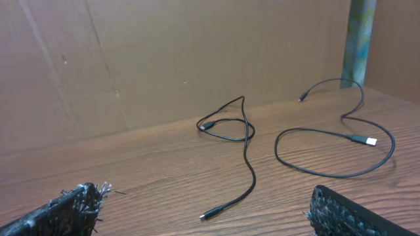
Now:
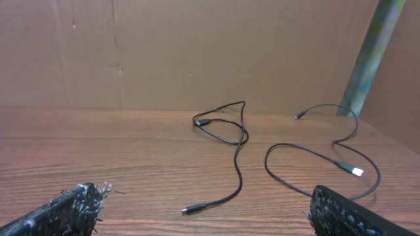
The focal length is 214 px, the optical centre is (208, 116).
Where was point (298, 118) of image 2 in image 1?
[301, 100]
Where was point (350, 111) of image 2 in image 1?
[353, 82]
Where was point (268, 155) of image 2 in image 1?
[277, 143]
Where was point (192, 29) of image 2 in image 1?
[177, 38]
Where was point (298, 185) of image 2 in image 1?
[312, 167]
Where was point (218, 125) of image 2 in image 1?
[223, 125]
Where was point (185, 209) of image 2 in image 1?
[203, 215]
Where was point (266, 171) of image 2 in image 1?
[278, 160]
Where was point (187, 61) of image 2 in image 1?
[179, 70]
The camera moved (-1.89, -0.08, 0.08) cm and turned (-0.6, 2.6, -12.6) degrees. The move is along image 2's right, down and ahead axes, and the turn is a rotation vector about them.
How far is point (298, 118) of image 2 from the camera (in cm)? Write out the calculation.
Match in image 1: (301, 100)
Lens distortion: small
Without the rotation = (301, 100) rotated by (0.6, -2.6, 12.6) degrees = (291, 117)
Parallax in x = 291 − 298 = -7 px, too small to triangulate
Estimated depth ≈ 63.5 cm
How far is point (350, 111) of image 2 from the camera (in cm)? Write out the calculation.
Match in image 1: (353, 82)
Lens distortion: small
Without the rotation = (353, 82) rotated by (0.6, -2.6, 12.6) degrees = (343, 111)
Parallax in x = 343 − 350 = -7 px, too small to triangulate
Estimated depth ≈ 68.1 cm
